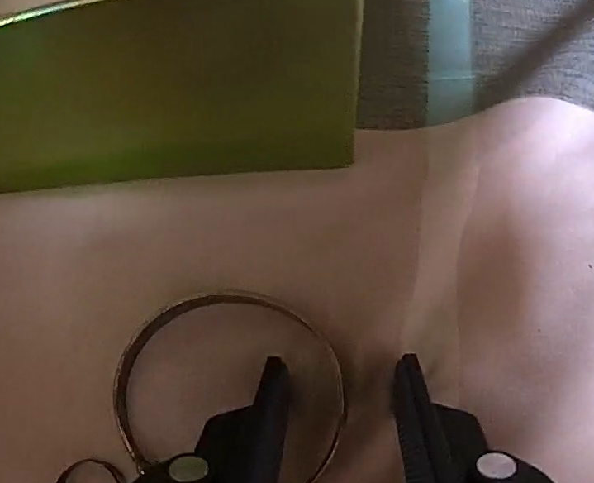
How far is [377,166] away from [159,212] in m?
0.065

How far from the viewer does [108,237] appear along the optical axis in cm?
14.5

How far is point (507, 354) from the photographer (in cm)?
12.6

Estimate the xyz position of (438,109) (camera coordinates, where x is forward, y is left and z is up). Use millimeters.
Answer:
(153, -44, 42)

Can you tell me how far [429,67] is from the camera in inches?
6.26

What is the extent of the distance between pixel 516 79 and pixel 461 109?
2.2cm

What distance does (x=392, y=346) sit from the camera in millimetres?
129

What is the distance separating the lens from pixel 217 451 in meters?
0.085

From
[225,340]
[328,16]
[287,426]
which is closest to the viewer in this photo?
[328,16]

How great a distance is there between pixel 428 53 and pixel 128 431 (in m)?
0.150

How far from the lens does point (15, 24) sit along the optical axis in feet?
0.274

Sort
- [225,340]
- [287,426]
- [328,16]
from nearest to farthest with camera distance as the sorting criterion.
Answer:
1. [328,16]
2. [287,426]
3. [225,340]

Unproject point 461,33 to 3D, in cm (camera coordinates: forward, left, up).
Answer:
(16.3, -5.7, 7.4)

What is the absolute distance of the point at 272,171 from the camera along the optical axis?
148mm

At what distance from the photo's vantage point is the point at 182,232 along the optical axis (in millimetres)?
144

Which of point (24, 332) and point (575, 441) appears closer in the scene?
point (575, 441)

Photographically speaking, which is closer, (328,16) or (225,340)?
(328,16)

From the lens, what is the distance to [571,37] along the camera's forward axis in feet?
0.477

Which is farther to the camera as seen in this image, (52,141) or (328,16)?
(52,141)

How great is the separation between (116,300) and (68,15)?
0.081 metres

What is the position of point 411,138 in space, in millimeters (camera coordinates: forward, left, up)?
(149, -34, 31)

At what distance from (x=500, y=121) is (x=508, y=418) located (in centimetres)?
8.3

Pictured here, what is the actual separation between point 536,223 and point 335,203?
5.9 centimetres
